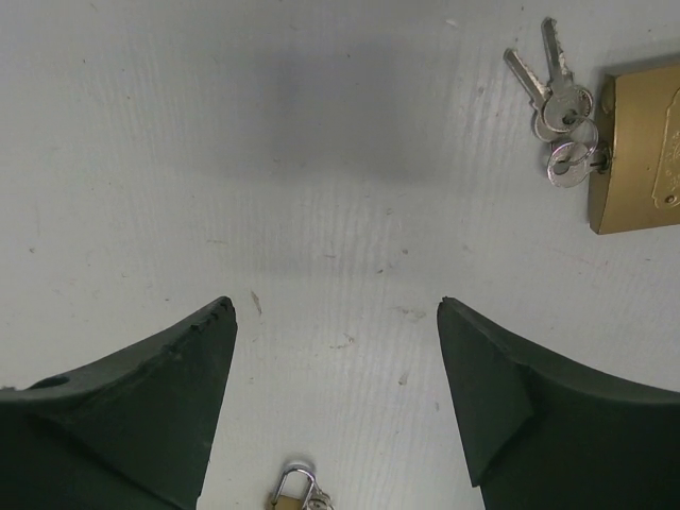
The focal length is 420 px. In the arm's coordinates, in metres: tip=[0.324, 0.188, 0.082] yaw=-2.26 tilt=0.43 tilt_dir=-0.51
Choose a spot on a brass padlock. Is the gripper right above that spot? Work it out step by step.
Brass padlock: at (633, 196)
Going straight down, the gripper lands at: (349, 237)
Offset right in the picture ≈ 0.119 m
Offset up in the picture ≈ 0.030 m
Picture right, in the arm's axes = (cos(yaw), sin(yaw)) = (cos(-2.26), sin(-2.26)) = (-0.636, -0.772)
Picture up, in the arm's axes = (-sin(yaw), cos(yaw)) = (0.772, -0.636)
Move = offset right · picture right + offset up · picture up = 0.119 · (-0.636, -0.772) + 0.030 · (0.772, -0.636) = (-0.053, -0.111) m
Target = tip + move = (0.324, 0.188) + (-0.053, -0.111) = (0.271, 0.077) m
Length of the move = √((-0.053)² + (-0.111)²) = 0.123 m
Lined up (within 0.02 m)? 0.123 ≥ 0.02, so no
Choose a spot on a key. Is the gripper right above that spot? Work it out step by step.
Key: at (567, 105)
Going straight down, the gripper lands at: (349, 237)
Offset right in the picture ≈ 0.090 m
Offset up in the picture ≈ 0.064 m
Picture right, in the arm's axes = (cos(yaw), sin(yaw)) = (cos(-2.26), sin(-2.26)) = (-0.636, -0.772)
Picture up, in the arm's axes = (-sin(yaw), cos(yaw)) = (0.772, -0.636)
Move = offset right · picture right + offset up · picture up = 0.090 · (-0.636, -0.772) + 0.064 · (0.772, -0.636) = (-0.008, -0.110) m
Target = tip + move = (0.324, 0.188) + (-0.008, -0.110) = (0.316, 0.078) m
Length of the move = √((-0.008)² + (-0.110)²) = 0.110 m
Lined up (within 0.02 m)? 0.110 ≥ 0.02, so no
